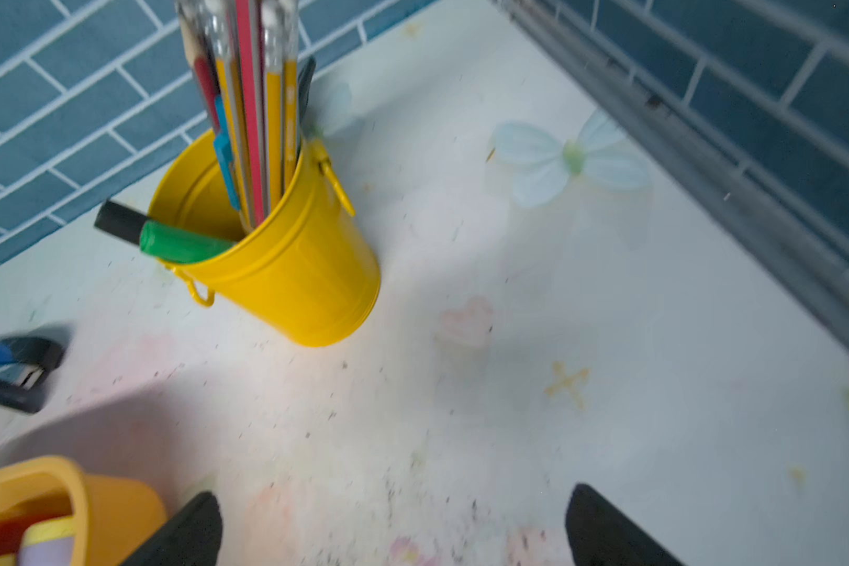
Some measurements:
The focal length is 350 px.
The separation between the fingertips and the tray at (x=116, y=513) measures 20.3 centimetres.
To land the fingertips on the pencil cup at (x=295, y=280), translate the gripper 5.0 centimetres left, 0.9 centimetres up and 11.9 centimetres forward.
